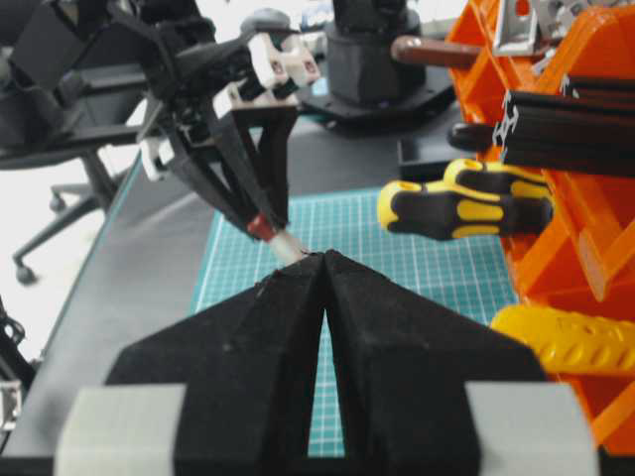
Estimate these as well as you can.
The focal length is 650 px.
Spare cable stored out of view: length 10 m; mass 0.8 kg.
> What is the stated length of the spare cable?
10 m
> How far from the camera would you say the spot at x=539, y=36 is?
36.5 cm
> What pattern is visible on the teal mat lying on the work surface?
A grid of fine lines
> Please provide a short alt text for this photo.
Robotic grippers at a workbench with a tool rack
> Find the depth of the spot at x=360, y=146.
66.8 cm
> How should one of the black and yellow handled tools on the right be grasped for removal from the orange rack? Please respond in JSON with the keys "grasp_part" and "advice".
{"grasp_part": "handle", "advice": "Grip the handle firmly and draw it away from the rack without striking the neighbouring tools."}
